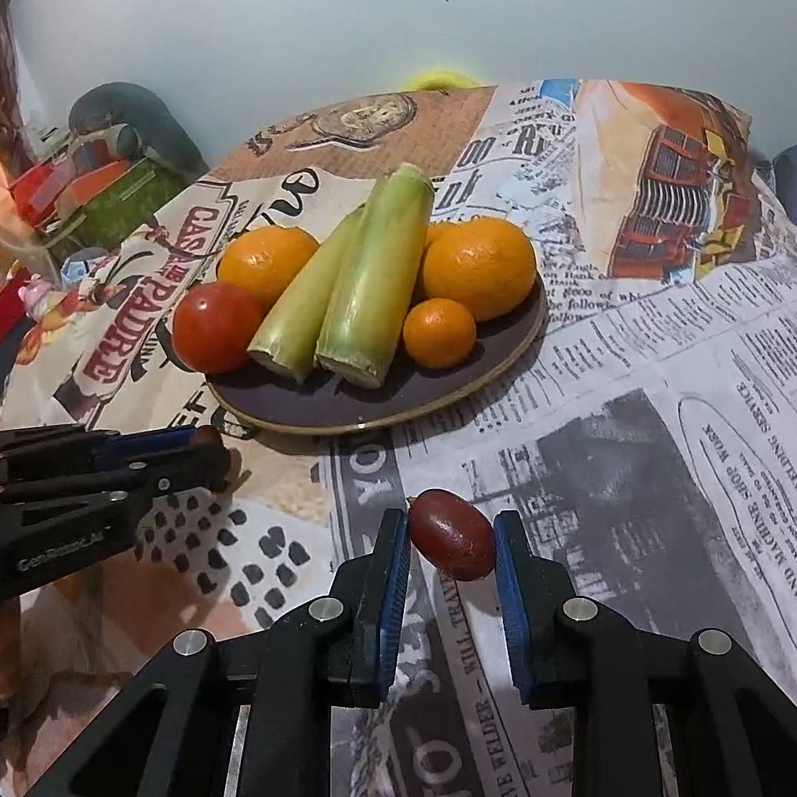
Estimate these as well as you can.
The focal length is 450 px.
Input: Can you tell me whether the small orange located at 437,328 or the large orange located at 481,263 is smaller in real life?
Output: small orange
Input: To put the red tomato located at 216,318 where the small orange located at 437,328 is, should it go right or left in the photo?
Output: right
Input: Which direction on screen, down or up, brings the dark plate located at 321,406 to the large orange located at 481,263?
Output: up
